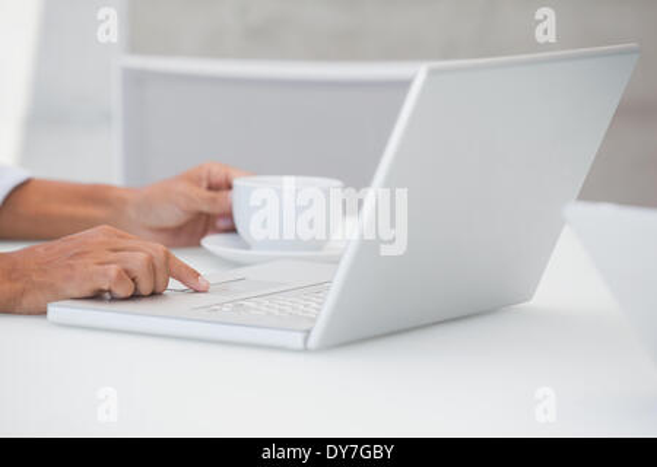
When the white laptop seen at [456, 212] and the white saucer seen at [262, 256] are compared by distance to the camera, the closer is the white laptop.
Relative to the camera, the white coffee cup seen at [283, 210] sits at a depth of five feet.
